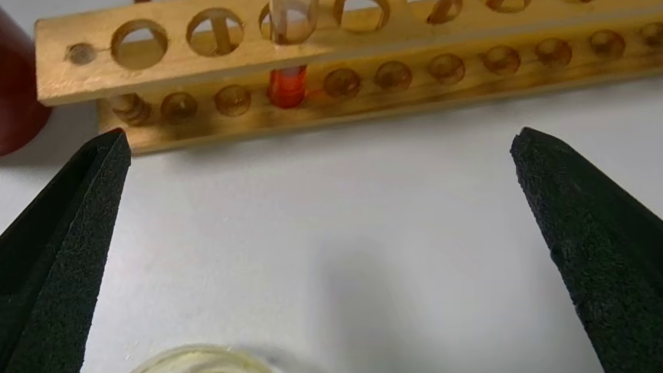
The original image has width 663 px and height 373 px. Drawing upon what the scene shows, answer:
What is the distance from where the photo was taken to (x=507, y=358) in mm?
257

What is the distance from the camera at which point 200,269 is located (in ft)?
0.832

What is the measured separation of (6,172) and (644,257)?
0.288 metres

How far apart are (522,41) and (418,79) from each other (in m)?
0.062

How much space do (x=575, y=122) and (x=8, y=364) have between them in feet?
0.974

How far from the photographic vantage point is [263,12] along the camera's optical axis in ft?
0.632

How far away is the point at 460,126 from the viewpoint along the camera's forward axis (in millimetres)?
284

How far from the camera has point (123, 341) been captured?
0.243 metres

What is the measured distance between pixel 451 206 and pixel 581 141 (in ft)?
0.278

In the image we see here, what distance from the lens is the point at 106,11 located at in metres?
0.186

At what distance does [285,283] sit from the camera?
25.6 cm

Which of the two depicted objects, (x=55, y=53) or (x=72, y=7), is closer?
(x=55, y=53)

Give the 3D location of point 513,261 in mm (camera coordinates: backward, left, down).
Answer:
(-269, -94, 39)

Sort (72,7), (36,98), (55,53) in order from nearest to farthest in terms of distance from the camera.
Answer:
(55,53) < (36,98) < (72,7)

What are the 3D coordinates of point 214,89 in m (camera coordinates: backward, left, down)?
(-0.261, 0.063, -0.052)

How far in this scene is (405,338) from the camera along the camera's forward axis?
25.5 centimetres

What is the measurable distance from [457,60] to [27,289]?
0.249 m

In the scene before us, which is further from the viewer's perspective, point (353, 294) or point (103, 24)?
point (353, 294)

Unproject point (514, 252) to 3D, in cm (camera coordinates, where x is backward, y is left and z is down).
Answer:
(-27.0, -9.5, 3.4)

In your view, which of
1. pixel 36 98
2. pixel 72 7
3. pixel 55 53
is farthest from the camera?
pixel 72 7

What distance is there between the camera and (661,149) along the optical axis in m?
0.291

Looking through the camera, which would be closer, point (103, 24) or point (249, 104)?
point (103, 24)

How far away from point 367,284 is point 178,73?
0.470 ft
